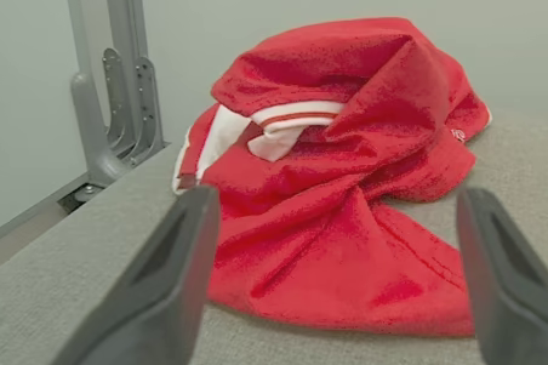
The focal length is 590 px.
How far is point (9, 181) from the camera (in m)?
0.803
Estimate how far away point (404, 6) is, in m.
0.823
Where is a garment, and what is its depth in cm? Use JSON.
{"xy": [344, 118], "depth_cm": 34.8}
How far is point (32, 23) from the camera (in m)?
0.788
